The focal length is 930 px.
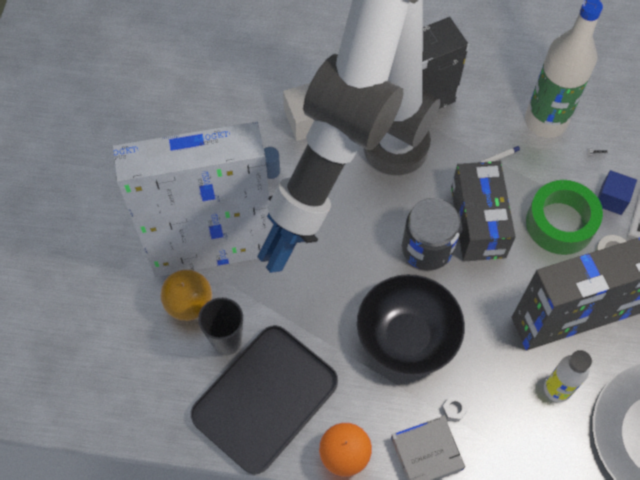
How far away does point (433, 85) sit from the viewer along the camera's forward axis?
5.079ft

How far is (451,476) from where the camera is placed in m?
1.355

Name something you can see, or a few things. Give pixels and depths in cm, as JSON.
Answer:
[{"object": "cylinder", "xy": [272, 162], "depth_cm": 152.0}, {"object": "tray", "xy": [264, 399], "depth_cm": 140.1}]

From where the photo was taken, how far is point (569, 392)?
1355 millimetres

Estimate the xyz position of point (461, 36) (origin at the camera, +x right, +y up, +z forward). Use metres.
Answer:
(0.228, 0.327, 1.493)

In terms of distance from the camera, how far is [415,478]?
132.8 cm

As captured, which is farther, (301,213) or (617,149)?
(617,149)

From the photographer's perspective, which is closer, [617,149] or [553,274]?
[553,274]

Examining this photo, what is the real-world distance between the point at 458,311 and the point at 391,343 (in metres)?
0.115

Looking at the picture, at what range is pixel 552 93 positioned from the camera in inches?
58.92

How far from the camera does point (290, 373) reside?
4.656 ft

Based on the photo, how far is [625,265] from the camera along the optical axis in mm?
1295

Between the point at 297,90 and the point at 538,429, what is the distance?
676mm

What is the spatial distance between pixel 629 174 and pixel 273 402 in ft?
2.345

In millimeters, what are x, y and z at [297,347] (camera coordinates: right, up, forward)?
(-35, -166, 1437)

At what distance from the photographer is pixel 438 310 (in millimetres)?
1449

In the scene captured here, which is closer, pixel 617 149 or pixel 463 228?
pixel 463 228

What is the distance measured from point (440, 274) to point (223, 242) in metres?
0.352
